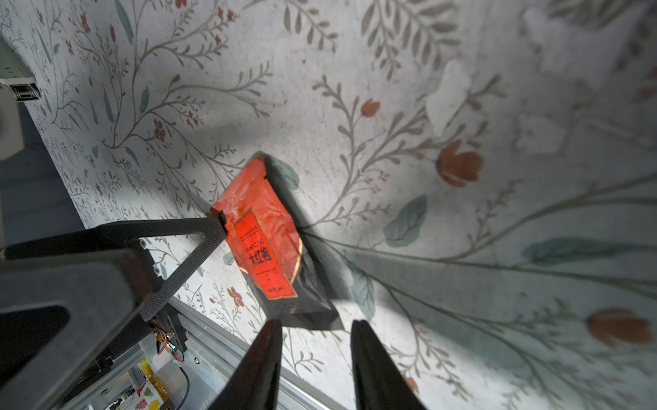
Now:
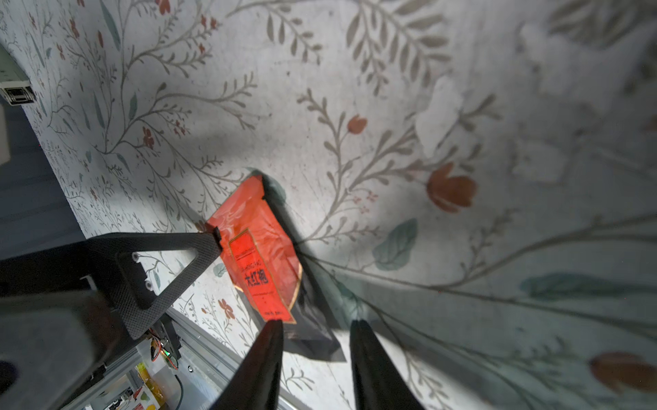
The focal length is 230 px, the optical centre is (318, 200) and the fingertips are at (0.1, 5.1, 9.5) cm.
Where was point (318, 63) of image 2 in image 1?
[333, 51]
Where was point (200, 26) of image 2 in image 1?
[216, 18]
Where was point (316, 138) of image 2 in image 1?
[330, 123]
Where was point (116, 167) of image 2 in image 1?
[124, 161]
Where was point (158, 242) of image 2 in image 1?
[166, 227]
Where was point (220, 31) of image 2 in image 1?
[237, 23]
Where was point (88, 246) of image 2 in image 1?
[98, 233]
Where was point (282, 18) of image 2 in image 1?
[299, 8]
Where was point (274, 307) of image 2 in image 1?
[276, 283]
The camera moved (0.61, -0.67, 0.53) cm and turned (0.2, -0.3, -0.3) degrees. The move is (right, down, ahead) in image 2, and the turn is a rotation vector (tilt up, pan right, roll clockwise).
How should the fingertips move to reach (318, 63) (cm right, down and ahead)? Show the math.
Same point in image 1: (333, 51)
Lens distortion: small
Without the rotation = (333, 51) rotated by (-0.2, 0.3, 0.3) degrees = (335, 52)
Shift in x = 335 - 318 = 17 px
Pixels from centre = 335 - 318 = 17 px
Depth = (focal length * move right - pixels from centre * move ahead) / shift = (230 * 0.61 - 17 * 0.53) / 17 = (140.3 - 9.01) / 17 = 131.29 / 17 = 7.7 cm
Right of the camera ≈ 0.0 cm
Down from the camera ≈ -4.3 cm
From the fingertips = (right, down, depth) - fingertips = (0.0, -4.3, 7.7) - (0.1, 5.1, 9.5) = (-0.1, -9.4, -1.8) cm
Would closing now pinch that exact spot? no
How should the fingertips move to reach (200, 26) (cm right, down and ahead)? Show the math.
Same point in image 1: (216, 18)
Lens distortion: small
Without the rotation = (216, 18) rotated by (-0.2, 0.3, 0.3) degrees = (219, 19)
Shift in x = 219 - 200 = 19 px
Pixels from centre = 219 - 318 = -99 px
Depth = (focal length * move right - pixels from centre * move ahead) / shift = (230 * 0.61 - (-99) * 0.53) / 19 = (140.3 - (-52.47)) / 19 = 192.77 / 19 = 10.1 cm
Right of the camera ≈ -5.2 cm
Down from the camera ≈ -7.2 cm
From the fingertips = (right, down, depth) - fingertips = (-5.2, -7.2, 10.1) - (0.1, 5.1, 9.5) = (-5.3, -12.3, 0.6) cm
Would closing now pinch that exact spot? no
